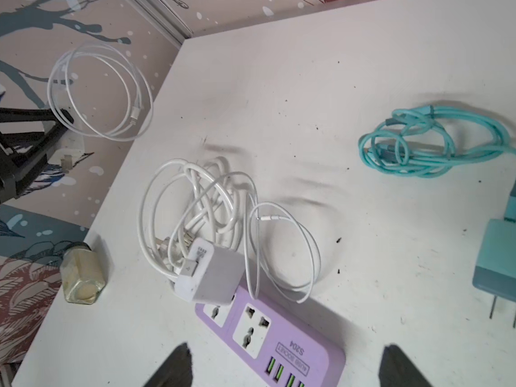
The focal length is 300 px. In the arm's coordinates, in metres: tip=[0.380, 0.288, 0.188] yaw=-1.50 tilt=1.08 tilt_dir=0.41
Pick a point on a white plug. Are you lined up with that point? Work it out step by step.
White plug: at (212, 272)
Going straight down, the gripper lands at: (409, 369)
Offset right in the image ≈ -0.142 m
Offset up in the image ≈ 0.068 m
Image right, in the arm's axes = (cos(yaw), sin(yaw)) = (cos(-1.50), sin(-1.50)) = (0.071, -0.997)
Image up, in the arm's axes = (-sin(yaw), cos(yaw)) = (0.997, 0.071)
Move = offset right × image right + offset up × image up = -0.142 × (0.071, -0.997) + 0.068 × (0.997, 0.071) = (0.058, 0.146) m
Goal = tip + move = (0.380, 0.288) + (0.058, 0.146) = (0.438, 0.434) m
Distance to move = √(0.058² + 0.146²) = 0.157 m
Lined up (within 0.02 m)? 0.157 ≥ 0.02, so no
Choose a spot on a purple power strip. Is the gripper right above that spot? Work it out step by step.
Purple power strip: at (286, 353)
Going straight down, the gripper lands at: (409, 369)
Offset right in the image ≈ -0.089 m
Offset up in the image ≈ 0.010 m
Image right, in the arm's axes = (cos(yaw), sin(yaw)) = (cos(-1.50), sin(-1.50)) = (0.071, -0.997)
Image up, in the arm's axes = (-sin(yaw), cos(yaw)) = (0.997, 0.071)
Move = offset right × image right + offset up × image up = -0.089 × (0.071, -0.997) + 0.010 × (0.997, 0.071) = (0.004, 0.089) m
Goal = tip + move = (0.380, 0.288) + (0.004, 0.089) = (0.384, 0.377) m
Distance to move = √(0.004² + 0.089²) = 0.089 m
Lined up (within 0.02 m)? 0.089 ≥ 0.02, so no
